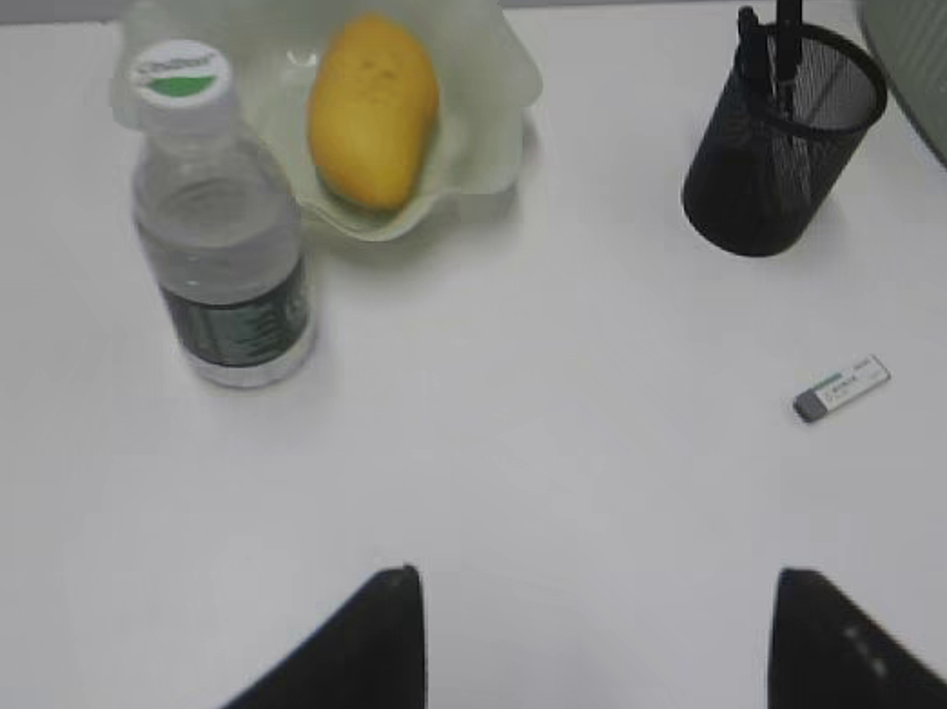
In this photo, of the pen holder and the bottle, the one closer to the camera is the bottle.
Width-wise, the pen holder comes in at 7.2 cm.
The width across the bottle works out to 5.6 cm.
